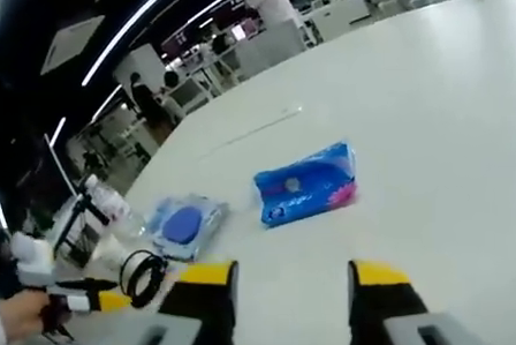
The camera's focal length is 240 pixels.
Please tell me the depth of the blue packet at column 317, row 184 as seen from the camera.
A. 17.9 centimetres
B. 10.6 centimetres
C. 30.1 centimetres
C
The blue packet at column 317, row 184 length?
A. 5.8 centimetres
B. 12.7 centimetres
B
